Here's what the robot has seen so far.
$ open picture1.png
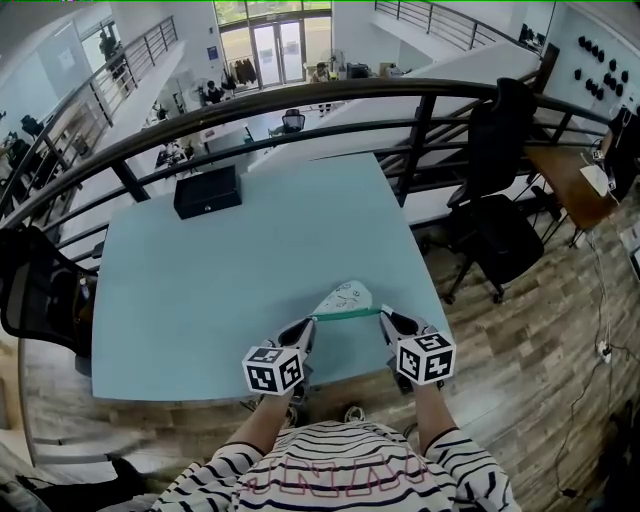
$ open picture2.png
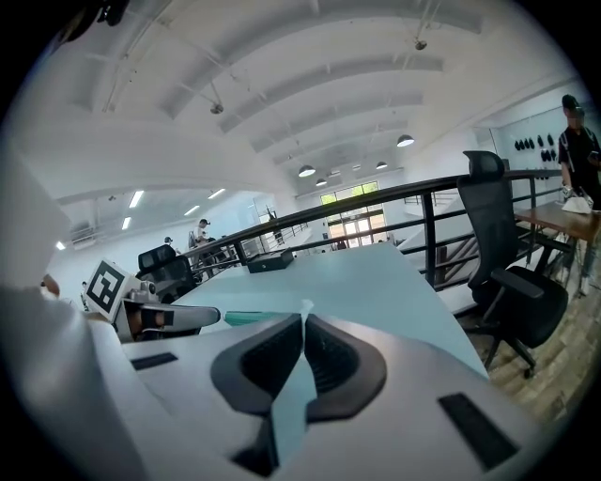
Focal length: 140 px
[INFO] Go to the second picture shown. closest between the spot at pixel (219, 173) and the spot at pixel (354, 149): The spot at pixel (219, 173)
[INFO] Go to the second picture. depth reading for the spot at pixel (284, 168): 5.82 m
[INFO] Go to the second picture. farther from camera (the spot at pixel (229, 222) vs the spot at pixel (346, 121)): The spot at pixel (229, 222)
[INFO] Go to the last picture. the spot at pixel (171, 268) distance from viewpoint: 1.04 m
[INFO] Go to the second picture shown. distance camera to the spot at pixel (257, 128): 3.26 m
